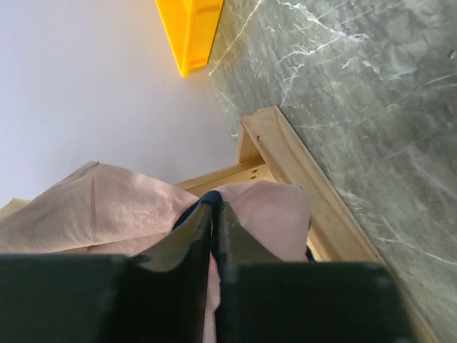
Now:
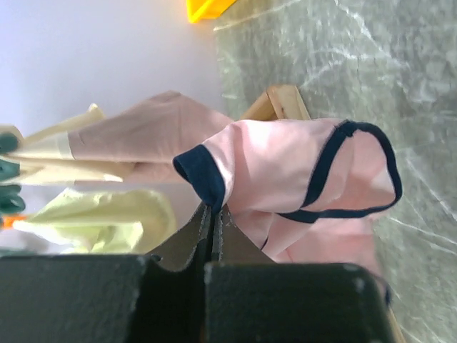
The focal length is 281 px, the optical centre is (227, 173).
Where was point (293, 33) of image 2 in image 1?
[258, 51]
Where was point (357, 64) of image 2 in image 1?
[318, 58]
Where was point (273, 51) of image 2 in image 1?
[250, 76]
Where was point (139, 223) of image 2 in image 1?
hidden
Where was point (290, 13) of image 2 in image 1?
[249, 32]
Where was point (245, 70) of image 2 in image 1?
[238, 104]
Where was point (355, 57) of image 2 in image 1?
[313, 51]
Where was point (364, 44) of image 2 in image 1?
[316, 33]
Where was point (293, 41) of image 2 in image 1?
[260, 59]
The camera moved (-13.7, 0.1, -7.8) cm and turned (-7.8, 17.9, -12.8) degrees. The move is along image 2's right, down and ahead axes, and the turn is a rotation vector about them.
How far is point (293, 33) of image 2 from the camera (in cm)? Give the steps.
Same point in image 1: (258, 51)
Lens distortion: small
Corrected for the turn = (258, 51) rotated by (7.8, -17.9, 12.8) degrees = (202, 3)
Disparity in x = 202 − 293 = -91 px
Pixels from centre = 202 − 227 = -25 px
Depth = (focal length × move right − pixels from centre × move ahead) / disparity = (281 × (-13.7) − (-25) × (-7.8)) / (-91) = (-3849.7 − 195) / (-91) = -4044.7 / (-91) = 44.4 cm
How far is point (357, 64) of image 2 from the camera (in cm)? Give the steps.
Same point in image 1: (318, 58)
Lens distortion: small
Corrected for the turn = (318, 58) rotated by (7.8, -17.9, 12.8) degrees = (257, 34)
Disparity in x = 257 − 357 = -100 px
Pixels from centre = 257 − 227 = 30 px
Depth = (focal length × move right − pixels from centre × move ahead) / disparity = (281 × (-13.7) − 30 × (-7.8)) / (-100) = (-3849.7 − (-234)) / (-100) = -3615.7 / (-100) = 36.2 cm
